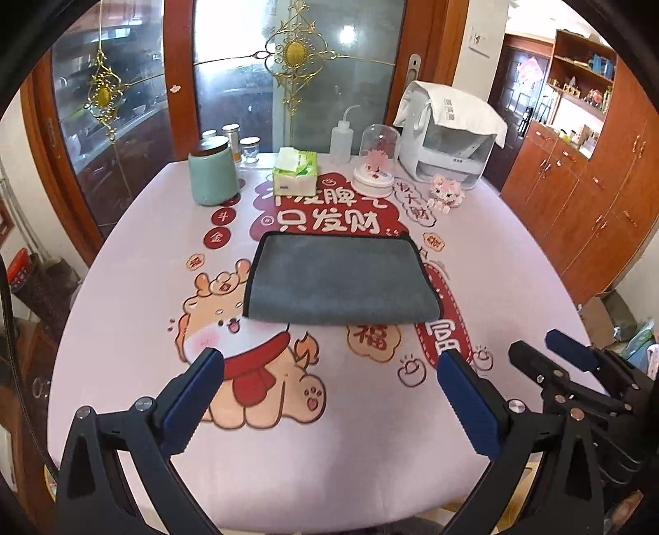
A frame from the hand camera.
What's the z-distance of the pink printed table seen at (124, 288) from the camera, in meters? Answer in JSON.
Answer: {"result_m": 0.354}
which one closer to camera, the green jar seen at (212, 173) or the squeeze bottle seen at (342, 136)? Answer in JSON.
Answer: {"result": "green jar"}
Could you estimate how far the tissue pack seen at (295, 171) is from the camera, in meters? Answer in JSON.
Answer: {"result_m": 0.515}
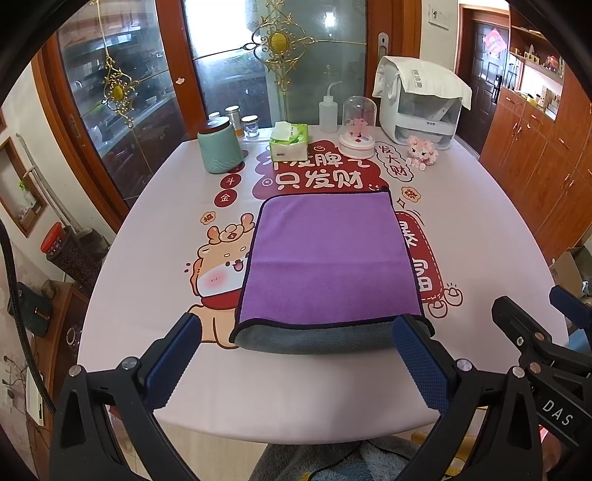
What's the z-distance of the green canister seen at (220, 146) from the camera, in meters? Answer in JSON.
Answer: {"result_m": 0.513}
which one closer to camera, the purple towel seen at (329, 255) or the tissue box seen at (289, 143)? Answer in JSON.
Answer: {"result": "purple towel"}
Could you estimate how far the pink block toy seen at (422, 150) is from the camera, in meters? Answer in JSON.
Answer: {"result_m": 0.510}
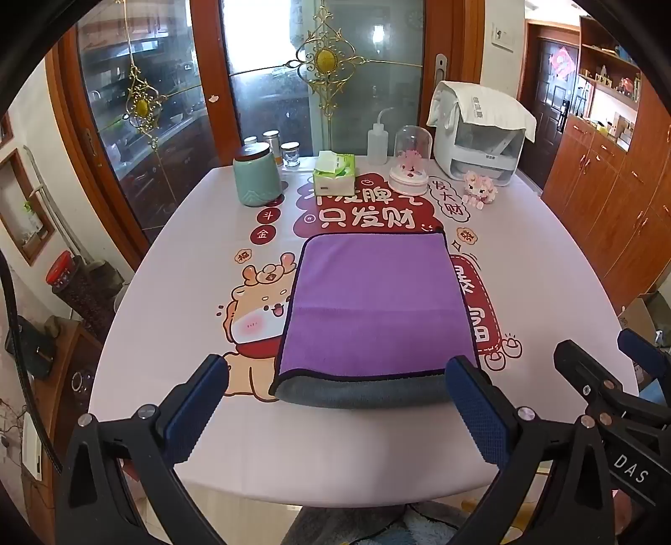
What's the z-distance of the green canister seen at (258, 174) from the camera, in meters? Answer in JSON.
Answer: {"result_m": 0.530}
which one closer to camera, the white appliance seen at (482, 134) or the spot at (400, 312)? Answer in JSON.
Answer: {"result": "spot at (400, 312)"}
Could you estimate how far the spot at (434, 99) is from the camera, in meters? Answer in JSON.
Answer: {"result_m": 0.586}
